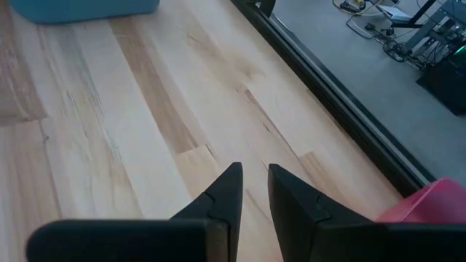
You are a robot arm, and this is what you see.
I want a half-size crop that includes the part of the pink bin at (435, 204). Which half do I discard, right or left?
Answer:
left
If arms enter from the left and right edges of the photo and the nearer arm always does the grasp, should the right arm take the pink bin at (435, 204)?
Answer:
yes
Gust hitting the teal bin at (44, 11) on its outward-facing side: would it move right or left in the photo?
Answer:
right
